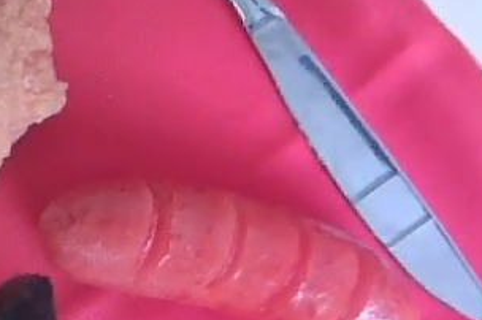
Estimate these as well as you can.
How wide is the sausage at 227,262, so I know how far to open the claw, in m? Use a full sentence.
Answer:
The real-world width of the sausage at 227,262 is close to 0.027 meters.
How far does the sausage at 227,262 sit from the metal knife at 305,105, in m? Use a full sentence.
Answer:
The Euclidean distance from the metal knife at 305,105 to the sausage at 227,262 measures 0.055 meters.
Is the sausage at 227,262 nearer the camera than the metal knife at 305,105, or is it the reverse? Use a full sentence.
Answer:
Looking at the sausage at 227,262 and the metal knife at 305,105, what sits nearer the lens is the sausage.
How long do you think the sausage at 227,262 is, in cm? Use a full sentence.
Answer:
Judging from the image, the sausage at 227,262 is about 9.4 centimeters long.
